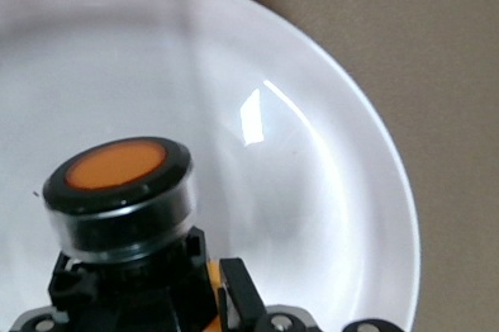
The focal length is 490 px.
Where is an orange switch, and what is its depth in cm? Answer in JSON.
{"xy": [123, 208], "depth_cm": 10.5}
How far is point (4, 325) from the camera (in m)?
0.16
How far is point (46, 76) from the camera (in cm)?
14.7
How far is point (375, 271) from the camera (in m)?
0.15
